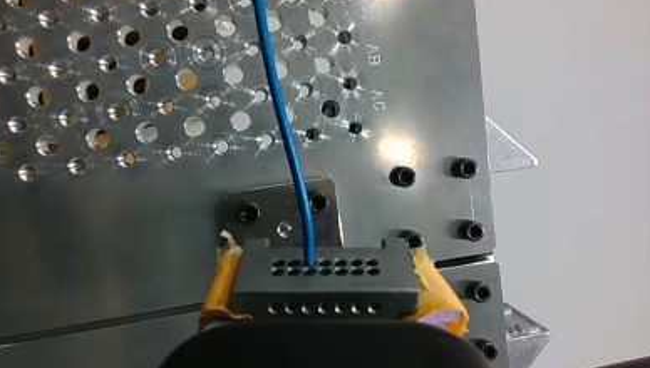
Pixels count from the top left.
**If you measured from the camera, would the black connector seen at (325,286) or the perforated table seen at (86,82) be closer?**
the black connector

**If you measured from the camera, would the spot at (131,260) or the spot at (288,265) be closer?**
the spot at (288,265)

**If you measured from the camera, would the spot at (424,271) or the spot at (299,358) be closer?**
the spot at (299,358)

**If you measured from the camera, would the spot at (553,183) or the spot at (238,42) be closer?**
the spot at (238,42)

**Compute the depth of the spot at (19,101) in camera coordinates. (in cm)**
~21 centimeters

